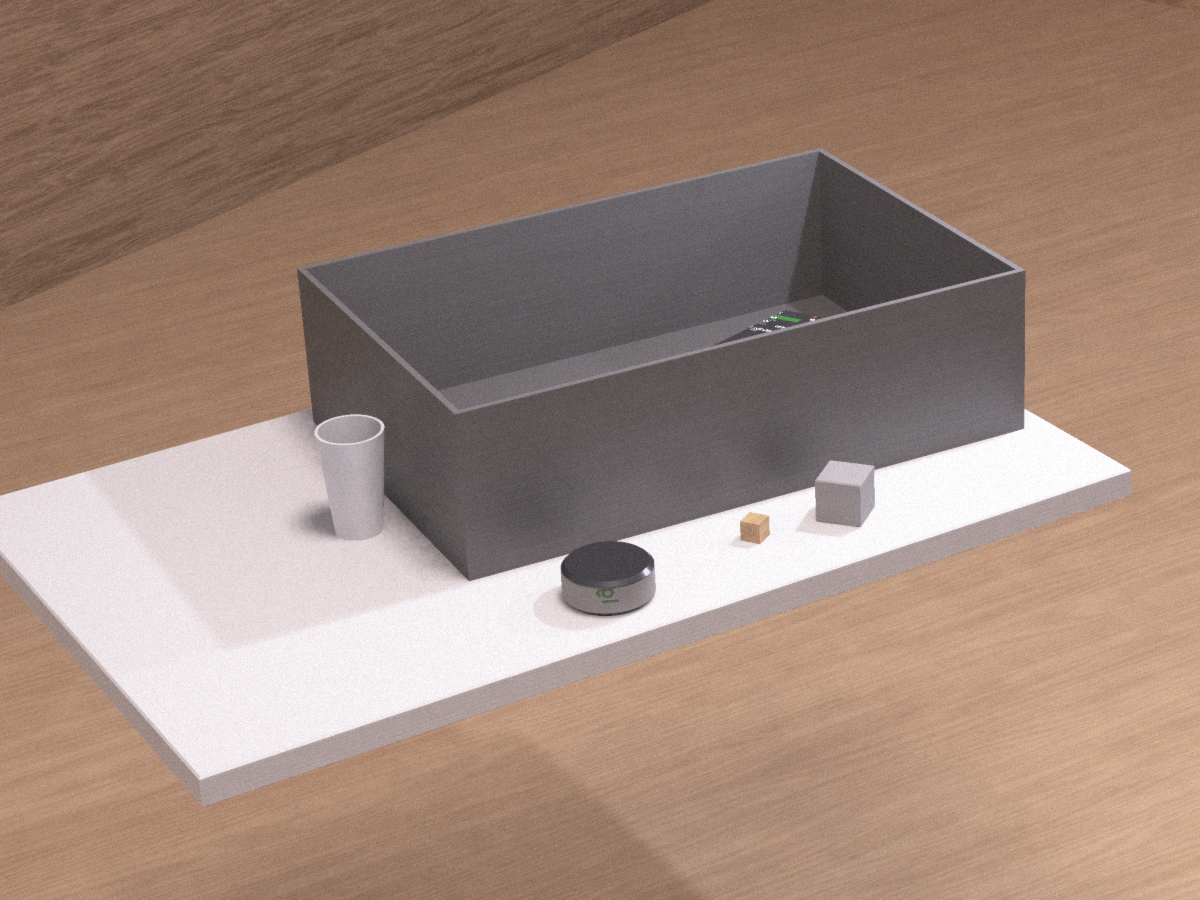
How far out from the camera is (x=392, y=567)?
285.6 cm

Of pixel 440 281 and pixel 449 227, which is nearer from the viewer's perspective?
pixel 440 281

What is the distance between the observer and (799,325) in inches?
113.43

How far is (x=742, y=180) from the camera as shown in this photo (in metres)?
3.261

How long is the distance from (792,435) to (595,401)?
220 millimetres

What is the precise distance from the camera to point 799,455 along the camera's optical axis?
2.934m

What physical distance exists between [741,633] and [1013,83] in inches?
91.93

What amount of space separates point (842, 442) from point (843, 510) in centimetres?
10.0

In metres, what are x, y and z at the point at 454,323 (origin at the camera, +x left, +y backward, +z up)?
(0.150, -3.172, 0.130)

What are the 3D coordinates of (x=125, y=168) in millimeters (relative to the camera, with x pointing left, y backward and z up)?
(883, -5729, 524)

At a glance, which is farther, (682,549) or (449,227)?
(449,227)

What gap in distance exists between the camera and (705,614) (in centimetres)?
275.2

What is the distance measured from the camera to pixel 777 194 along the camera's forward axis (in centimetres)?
328.7

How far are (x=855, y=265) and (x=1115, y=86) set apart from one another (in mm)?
3190

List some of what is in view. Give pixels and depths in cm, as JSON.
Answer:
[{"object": "can", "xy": [608, 578], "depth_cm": 274.0}, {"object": "block", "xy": [845, 493], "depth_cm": 286.5}]

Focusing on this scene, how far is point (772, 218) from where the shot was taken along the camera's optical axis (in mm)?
3296

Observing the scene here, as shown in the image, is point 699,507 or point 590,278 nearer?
point 699,507

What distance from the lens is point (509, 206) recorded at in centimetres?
590.3
